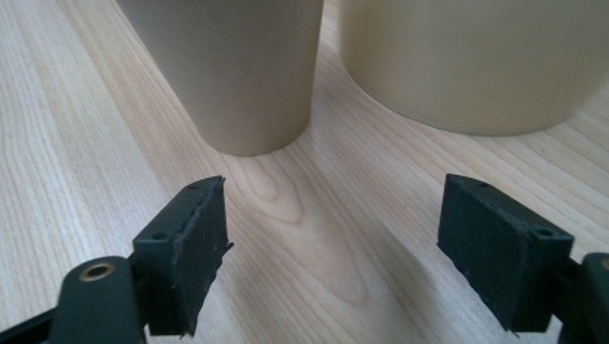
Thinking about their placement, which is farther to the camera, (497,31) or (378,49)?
(378,49)

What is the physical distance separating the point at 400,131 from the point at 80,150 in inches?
5.69

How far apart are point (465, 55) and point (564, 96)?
0.160ft

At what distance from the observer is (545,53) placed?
10.9 cm

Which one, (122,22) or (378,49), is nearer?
(378,49)

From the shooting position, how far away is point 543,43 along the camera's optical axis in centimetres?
10.6

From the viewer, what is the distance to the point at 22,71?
173mm

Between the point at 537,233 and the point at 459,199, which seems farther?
the point at 459,199

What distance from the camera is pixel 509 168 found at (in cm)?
13.4

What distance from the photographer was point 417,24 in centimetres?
11.7

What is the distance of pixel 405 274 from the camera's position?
4.36 inches

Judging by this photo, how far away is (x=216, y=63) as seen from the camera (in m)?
0.09

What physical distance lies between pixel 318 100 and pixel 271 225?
0.07 meters

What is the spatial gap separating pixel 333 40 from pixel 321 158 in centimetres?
8.3

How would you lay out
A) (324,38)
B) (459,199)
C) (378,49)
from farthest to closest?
(324,38) → (378,49) → (459,199)

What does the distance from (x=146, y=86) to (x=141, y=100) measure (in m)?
0.01

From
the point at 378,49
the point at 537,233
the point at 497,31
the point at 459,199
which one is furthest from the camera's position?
the point at 378,49

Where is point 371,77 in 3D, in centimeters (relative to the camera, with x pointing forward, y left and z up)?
(15.0, -3.2, 4.5)

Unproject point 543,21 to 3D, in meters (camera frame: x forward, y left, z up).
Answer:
(0.100, -0.076, 0.048)

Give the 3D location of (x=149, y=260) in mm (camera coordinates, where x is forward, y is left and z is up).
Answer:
(61, 29, -17)

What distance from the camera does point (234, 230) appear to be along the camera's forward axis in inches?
4.75

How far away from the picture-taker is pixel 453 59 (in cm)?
11.9

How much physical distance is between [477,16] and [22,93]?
211mm
